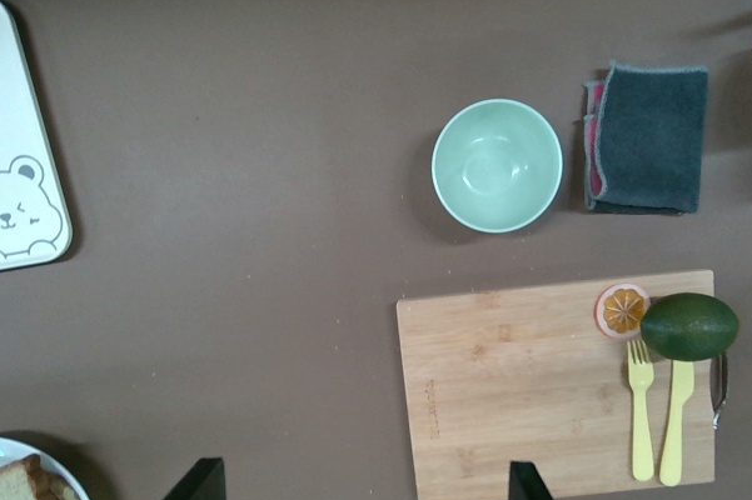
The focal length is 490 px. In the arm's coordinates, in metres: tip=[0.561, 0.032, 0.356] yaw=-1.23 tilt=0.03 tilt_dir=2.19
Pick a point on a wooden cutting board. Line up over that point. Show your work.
Wooden cutting board: pixel (513, 375)
Spot straight below the gripper: (400, 312)
Gap right in the picture ≈ 0.119 m
Gap up in the picture ≈ -0.068 m
Picture right, in the arm's axes = (cos(yaw), sin(yaw)) = (cos(-1.23), sin(-1.23)) = (0.334, -0.942)
Picture up, in the arm's axes = (-sin(yaw), cos(yaw)) = (0.942, 0.334)
Move = gap right × picture right + gap up × picture up = 0.119 × (0.334, -0.942) + (-0.068) × (0.942, 0.334) = (-0.024, -0.135) m
Goal = tip + move = (0.561, 0.032) + (-0.024, -0.135) = (0.537, -0.103) m
Distance to move = √((-0.024)² + (-0.135)²) = 0.137 m
Lined up already (within 0.02 m)? 0.137 ≥ 0.02, so no
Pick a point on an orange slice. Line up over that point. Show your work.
Orange slice: pixel (621, 306)
Spot straight below the gripper: (400, 312)
Gap right in the picture ≈ 0.227 m
Gap up in the picture ≈ 0.006 m
Picture right, in the arm's axes = (cos(yaw), sin(yaw)) = (cos(-1.23), sin(-1.23)) = (0.334, -0.942)
Picture up, in the arm's axes = (-sin(yaw), cos(yaw)) = (0.942, 0.334)
Move = gap right × picture right + gap up × picture up = 0.227 × (0.334, -0.942) + 0.006 × (0.942, 0.334) = (0.081, -0.212) m
Goal = tip + move = (0.561, 0.032) + (0.081, -0.212) = (0.642, -0.180) m
Distance to move = √(0.081² + (-0.212)²) = 0.227 m
Lined up already (within 0.02 m)? 0.227 ≥ 0.02, so no
